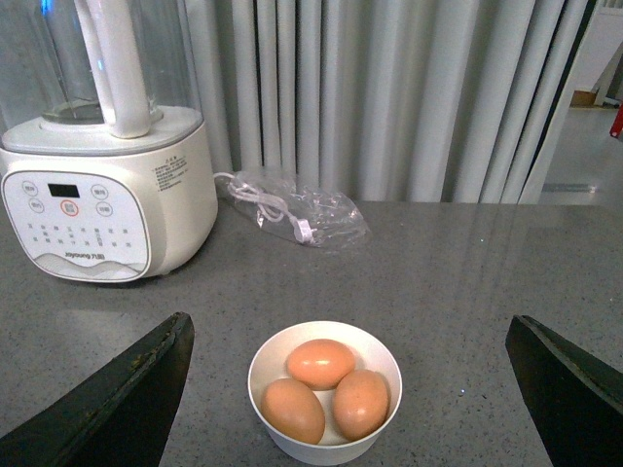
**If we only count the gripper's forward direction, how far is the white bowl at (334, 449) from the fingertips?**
7.5 cm

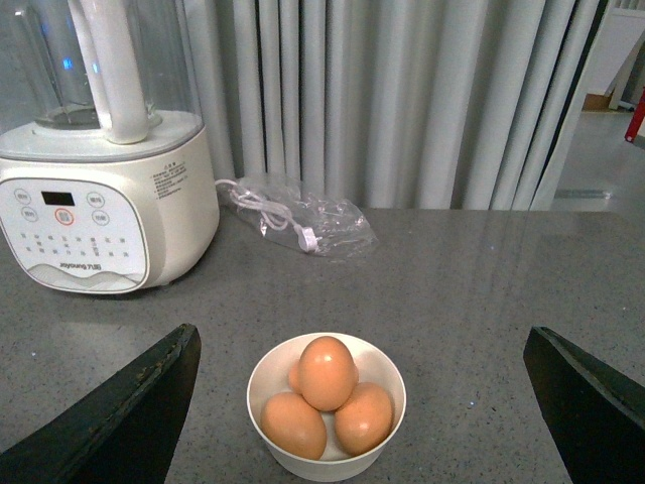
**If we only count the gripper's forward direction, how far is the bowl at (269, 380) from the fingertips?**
14.9 cm

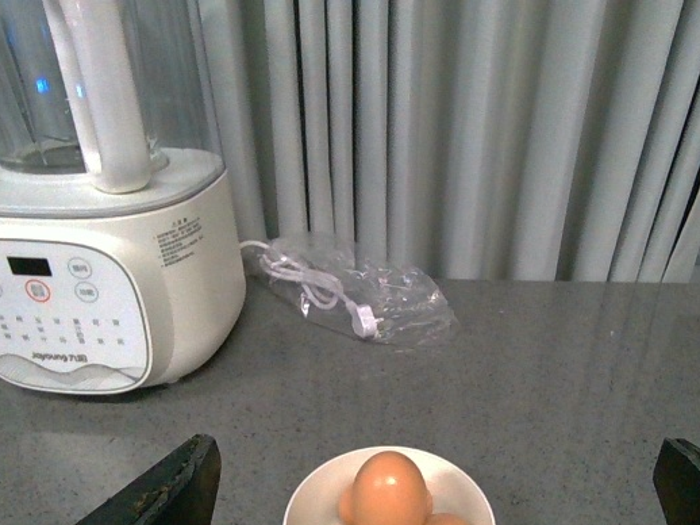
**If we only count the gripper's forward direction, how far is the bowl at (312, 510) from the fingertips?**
14.9 cm

